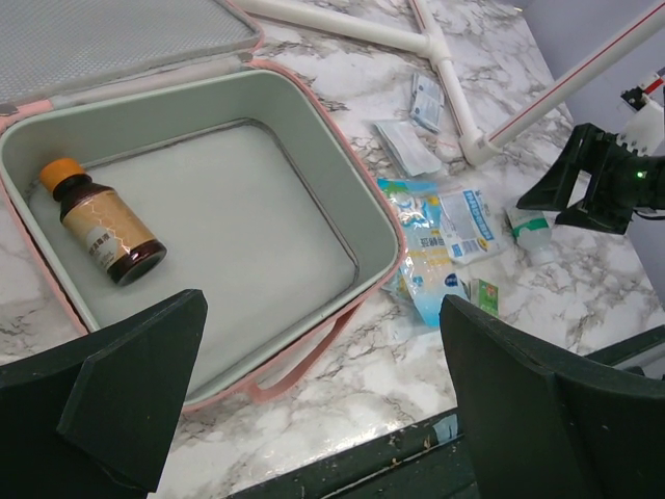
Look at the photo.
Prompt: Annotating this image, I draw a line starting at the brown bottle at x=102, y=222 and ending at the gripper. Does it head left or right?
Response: right

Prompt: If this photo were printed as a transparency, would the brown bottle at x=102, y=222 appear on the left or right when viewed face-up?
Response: left

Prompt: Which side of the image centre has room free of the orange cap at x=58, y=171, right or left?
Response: right

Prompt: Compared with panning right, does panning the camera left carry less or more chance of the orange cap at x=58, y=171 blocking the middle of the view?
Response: more

